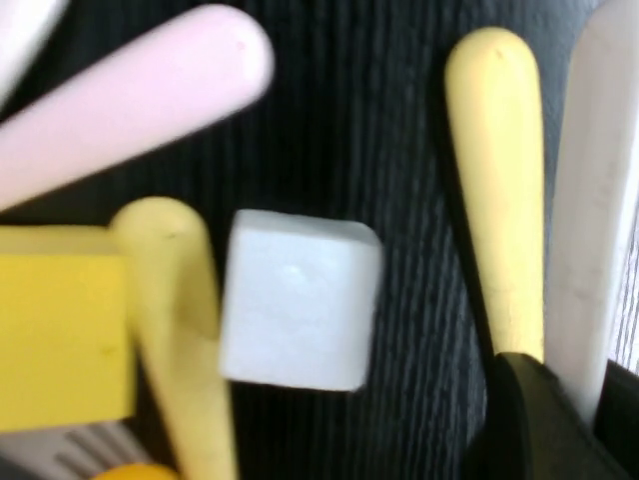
In image pixels, stepping by dx = x of the pink handle at (203, 65) minus x of the yellow handle at (493, 97) moves you which way, right or left?
left
Is the yellow handle at (493, 97)'s pixel x-coordinate greater than half the image width?
yes
Scanning this photo from bottom to top, which do you reach first, the white cube at (305, 274) or the pink handle at (203, 65)?
the white cube
If the yellow cube at (65, 349) were shoved straight toward the pink handle at (203, 65), which way would it slide in the camera's view, right or left?
right
Suppose the camera faces due south. Is the yellow cube at (65, 349) on the east or west side of the white cube at (305, 274)?
east
If the picture loses rows of pixels from its top, does the white cube at (305, 274) outlast the yellow cube at (65, 349)?
no
